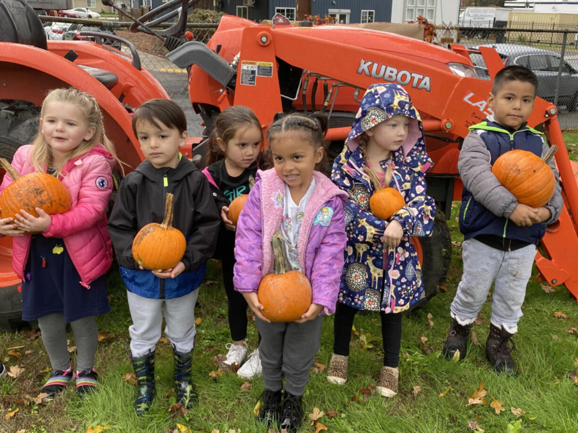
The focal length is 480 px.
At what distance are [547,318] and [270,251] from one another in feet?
8.44

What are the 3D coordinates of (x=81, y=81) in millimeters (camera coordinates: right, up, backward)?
(-1307, 855, -3025)

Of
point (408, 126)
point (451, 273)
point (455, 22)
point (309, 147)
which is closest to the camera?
point (309, 147)

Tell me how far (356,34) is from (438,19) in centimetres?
3154

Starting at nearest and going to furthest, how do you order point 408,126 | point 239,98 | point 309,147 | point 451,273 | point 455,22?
point 309,147 → point 408,126 → point 239,98 → point 451,273 → point 455,22

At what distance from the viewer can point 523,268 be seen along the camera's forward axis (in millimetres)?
2793

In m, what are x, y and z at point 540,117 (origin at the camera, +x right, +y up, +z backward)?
(1.73, 0.68, -3.29)

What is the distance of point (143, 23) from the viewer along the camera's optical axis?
13.9ft

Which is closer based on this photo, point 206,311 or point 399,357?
point 399,357

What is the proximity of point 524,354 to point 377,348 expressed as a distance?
3.13ft

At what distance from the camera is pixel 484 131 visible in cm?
278

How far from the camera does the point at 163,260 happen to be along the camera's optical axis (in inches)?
88.4

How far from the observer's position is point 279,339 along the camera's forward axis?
2.44 m

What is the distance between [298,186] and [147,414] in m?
1.49

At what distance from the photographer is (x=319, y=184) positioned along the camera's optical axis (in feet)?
7.64

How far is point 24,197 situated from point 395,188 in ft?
6.08

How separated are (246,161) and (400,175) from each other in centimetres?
84

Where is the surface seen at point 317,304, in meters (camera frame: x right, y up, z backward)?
(0.13, -0.41, -2.23)

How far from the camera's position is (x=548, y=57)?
12.1 m

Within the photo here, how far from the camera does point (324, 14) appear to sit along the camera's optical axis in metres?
28.0

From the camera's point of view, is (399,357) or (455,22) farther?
(455,22)

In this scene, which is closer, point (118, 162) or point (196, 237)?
point (196, 237)

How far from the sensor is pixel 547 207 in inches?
104
